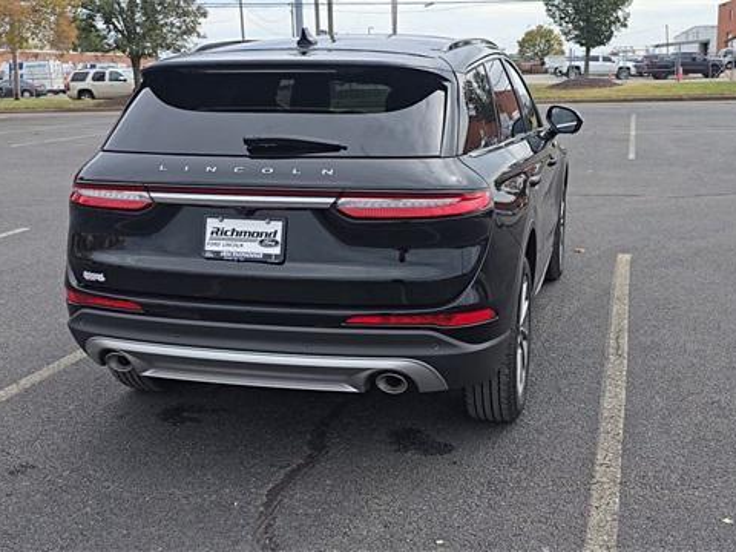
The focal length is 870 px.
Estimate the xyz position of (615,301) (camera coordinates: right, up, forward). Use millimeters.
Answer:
(1684, -172, 5849)

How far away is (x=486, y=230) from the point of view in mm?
3246

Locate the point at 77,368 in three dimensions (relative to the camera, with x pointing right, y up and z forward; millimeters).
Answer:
(-1587, -507, 4768)

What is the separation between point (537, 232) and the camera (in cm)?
441

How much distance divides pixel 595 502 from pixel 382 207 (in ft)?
4.49

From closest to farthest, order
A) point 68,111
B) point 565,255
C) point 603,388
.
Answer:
point 603,388 < point 565,255 < point 68,111

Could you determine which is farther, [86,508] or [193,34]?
[193,34]

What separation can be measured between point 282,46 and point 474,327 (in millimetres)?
1650

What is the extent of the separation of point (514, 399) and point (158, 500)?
156 cm

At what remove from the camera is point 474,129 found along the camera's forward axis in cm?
364

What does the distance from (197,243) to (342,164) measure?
63 cm

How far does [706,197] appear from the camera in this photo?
988 centimetres

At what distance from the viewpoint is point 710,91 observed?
29176 millimetres

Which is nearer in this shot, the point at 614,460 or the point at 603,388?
the point at 614,460

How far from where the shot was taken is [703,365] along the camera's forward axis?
4.60 metres

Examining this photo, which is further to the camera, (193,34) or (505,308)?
(193,34)

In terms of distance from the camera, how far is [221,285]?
3.27m

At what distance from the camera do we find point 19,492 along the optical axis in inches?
135

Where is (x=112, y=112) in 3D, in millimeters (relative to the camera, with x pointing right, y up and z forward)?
(-9403, 6019, 32132)

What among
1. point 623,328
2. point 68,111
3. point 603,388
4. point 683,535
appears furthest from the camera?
point 68,111

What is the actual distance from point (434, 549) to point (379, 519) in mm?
281

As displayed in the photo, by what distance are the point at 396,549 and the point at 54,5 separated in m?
31.2

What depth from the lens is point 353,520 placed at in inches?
125
